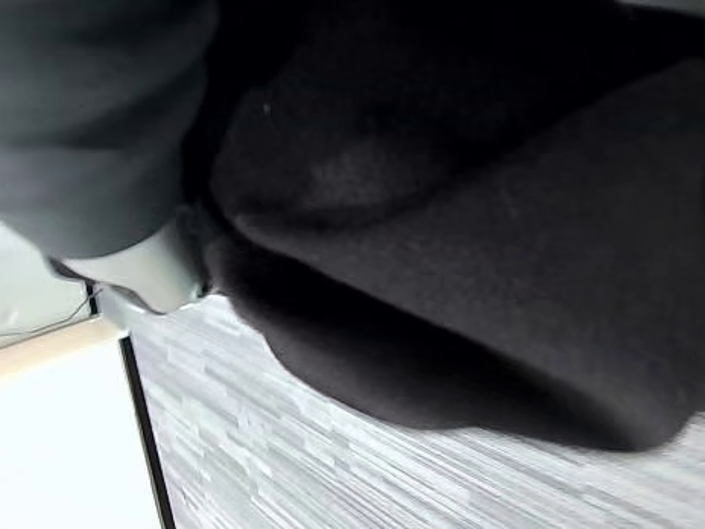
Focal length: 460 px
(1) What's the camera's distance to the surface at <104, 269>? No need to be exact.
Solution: 9 centimeters.
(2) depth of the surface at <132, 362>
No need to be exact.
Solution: 163 centimeters.
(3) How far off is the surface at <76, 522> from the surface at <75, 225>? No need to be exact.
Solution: 188 centimeters.
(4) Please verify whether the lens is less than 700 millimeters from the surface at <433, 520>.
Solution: Nope.
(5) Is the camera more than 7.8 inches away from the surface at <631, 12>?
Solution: Nope.
